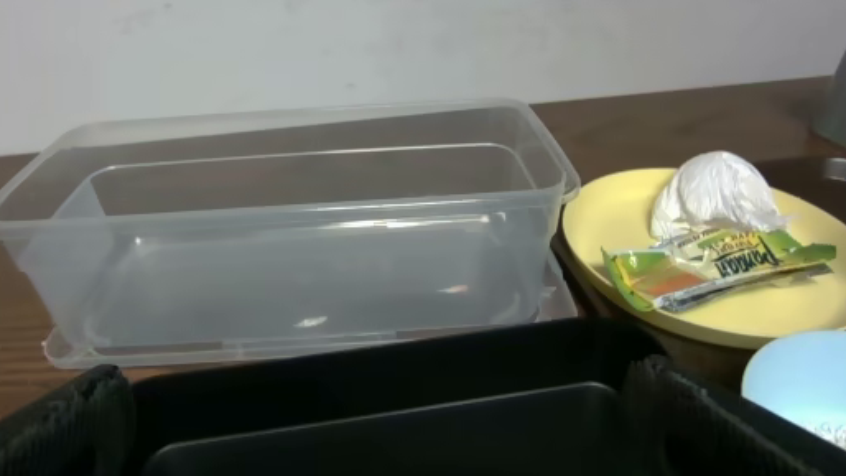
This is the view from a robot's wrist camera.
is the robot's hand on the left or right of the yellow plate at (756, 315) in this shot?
left
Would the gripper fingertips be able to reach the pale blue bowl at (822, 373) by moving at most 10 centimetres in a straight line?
no
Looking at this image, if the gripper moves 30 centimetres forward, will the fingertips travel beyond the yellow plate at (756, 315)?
yes
